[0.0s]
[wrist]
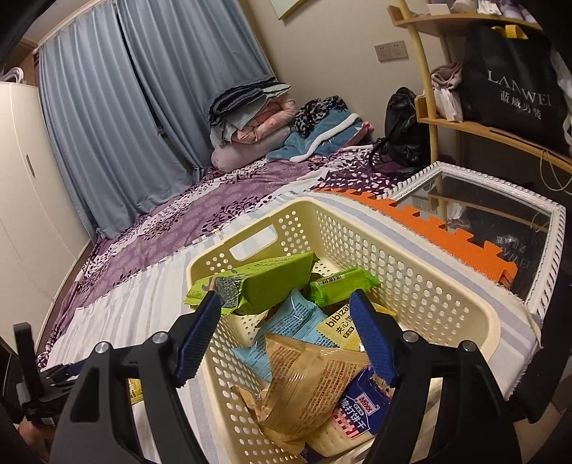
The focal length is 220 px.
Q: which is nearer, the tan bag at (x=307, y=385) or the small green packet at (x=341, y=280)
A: The tan bag.
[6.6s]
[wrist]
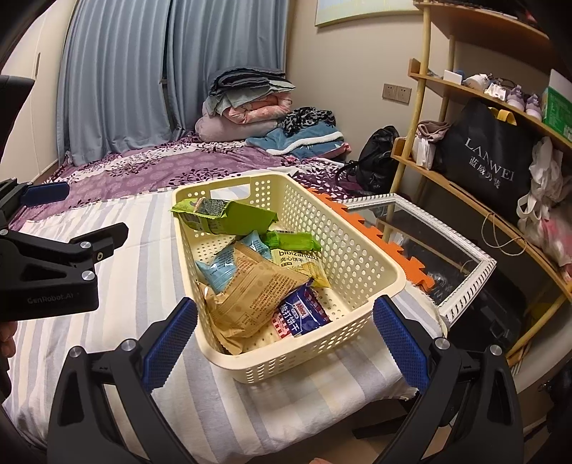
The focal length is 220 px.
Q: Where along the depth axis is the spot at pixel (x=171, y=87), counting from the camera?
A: 111.4 cm.
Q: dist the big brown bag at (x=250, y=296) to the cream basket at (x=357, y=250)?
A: 13.4 cm.
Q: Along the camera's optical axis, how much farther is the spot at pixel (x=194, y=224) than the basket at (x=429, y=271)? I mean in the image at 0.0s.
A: 77.2 cm.
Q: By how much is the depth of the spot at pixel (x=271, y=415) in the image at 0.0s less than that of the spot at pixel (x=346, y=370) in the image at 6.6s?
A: 9.4 cm.
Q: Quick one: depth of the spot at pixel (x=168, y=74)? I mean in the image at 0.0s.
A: 109.3 cm.
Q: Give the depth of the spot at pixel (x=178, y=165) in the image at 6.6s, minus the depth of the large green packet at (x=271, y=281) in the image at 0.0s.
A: 76.6 cm.
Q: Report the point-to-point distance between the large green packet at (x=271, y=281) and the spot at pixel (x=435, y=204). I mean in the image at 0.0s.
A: 37.3 cm.
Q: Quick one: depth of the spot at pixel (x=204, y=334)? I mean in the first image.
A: 8.6 cm.
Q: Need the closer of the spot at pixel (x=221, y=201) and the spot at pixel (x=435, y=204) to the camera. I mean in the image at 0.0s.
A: The spot at pixel (x=435, y=204).
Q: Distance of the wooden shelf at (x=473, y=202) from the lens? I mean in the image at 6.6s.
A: 44.0 cm.
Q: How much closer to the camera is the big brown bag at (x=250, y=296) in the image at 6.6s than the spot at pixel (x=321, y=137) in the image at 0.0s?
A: 90.2 cm.
